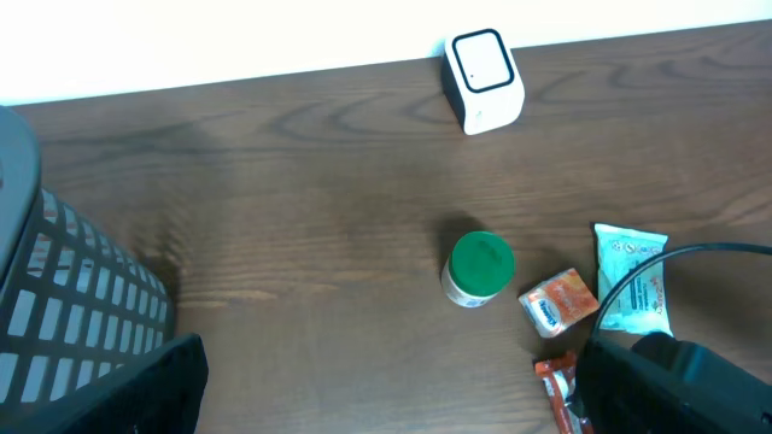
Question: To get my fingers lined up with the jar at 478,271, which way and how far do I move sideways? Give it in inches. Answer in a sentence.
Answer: For the fingers to line up with the jar at 478,271, the hand should shift 3.6 in to the right.

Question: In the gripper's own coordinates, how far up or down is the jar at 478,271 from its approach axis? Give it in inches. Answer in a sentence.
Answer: For the arm to point straight at the jar at 478,271, its up/down shift in the end effector's frame is 6.2 in down.

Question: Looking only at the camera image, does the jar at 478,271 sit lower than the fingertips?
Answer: No.

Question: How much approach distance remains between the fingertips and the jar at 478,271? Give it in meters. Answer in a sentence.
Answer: To be level with the jar at 478,271, the gripper must still advance 0.270 m.

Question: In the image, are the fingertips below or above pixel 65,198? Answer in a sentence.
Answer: In the image, the fingertips are below pixel 65,198.

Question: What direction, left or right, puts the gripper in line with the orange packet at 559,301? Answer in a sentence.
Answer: To bring the tool in line with the orange packet at 559,301, nudge it right.

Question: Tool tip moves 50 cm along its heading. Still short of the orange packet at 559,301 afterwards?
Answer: No

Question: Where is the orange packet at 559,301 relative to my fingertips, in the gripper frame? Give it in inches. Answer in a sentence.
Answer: The TCP reaches the orange packet at 559,301 after a tool-frame translation of 7.6 in to the right, 8.2 in down and 11.2 in forward.

